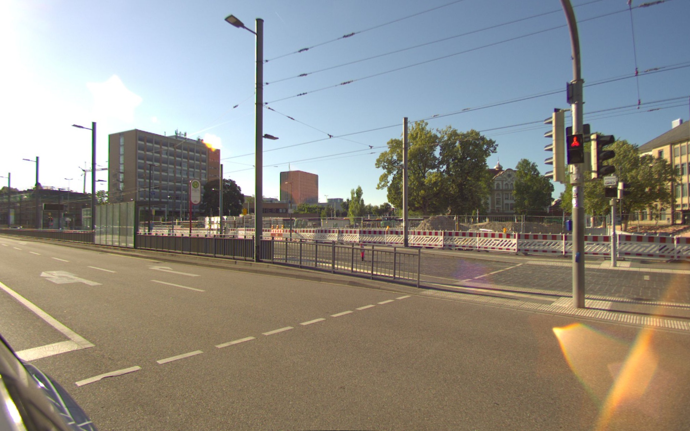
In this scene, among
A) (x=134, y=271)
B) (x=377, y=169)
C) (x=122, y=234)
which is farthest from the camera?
(x=377, y=169)

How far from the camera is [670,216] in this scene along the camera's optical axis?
79165 millimetres

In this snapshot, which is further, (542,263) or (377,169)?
(377,169)

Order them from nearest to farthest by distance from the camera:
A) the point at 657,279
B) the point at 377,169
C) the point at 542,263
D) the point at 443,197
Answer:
the point at 657,279
the point at 542,263
the point at 443,197
the point at 377,169

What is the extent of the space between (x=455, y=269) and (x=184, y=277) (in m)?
10.2

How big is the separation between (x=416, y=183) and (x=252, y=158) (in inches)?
2130

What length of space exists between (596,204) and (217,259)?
69.7 m

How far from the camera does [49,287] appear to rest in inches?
378

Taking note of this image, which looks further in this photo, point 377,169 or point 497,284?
point 377,169

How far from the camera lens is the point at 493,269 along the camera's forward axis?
14250mm

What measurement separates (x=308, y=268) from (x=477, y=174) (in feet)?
187

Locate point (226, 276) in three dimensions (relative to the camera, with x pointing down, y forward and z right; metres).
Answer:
(2.09, 12.41, -3.91)

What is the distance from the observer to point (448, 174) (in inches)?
2728

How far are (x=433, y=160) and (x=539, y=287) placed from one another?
197 feet

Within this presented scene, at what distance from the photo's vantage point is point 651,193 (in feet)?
203

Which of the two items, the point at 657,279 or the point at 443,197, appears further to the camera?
the point at 443,197

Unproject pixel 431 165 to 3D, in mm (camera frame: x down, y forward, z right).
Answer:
(-8523, 64694, 16467)

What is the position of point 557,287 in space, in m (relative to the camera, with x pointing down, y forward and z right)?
(1.94, 9.71, 5.90)

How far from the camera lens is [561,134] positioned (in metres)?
7.00

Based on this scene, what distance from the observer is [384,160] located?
240 feet

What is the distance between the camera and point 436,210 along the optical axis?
68.7 m

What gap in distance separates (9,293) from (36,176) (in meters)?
40.2

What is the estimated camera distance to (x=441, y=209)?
217 feet
